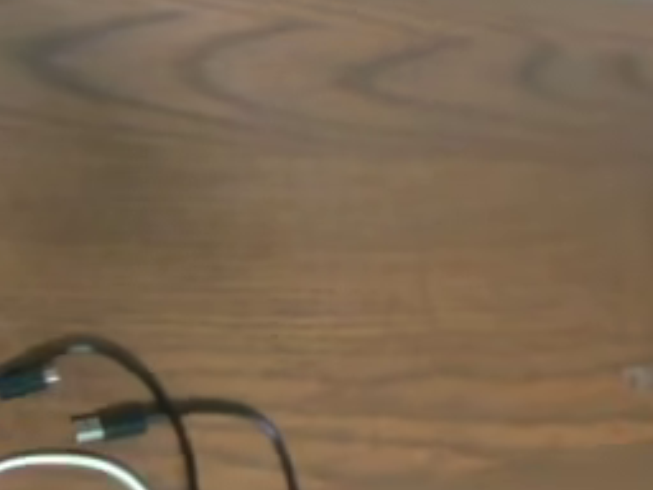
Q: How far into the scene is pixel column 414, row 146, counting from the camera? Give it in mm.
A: It's 529 millimeters away.
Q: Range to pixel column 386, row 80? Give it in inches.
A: About 21.4 inches from the camera.
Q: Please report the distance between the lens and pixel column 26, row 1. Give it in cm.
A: It's about 46.9 centimeters away.
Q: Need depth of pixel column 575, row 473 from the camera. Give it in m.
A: Approximately 0.478 meters.
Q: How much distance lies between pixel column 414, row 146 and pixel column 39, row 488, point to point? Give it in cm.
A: Around 30.1 centimeters.
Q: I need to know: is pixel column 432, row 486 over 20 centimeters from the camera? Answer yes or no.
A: yes
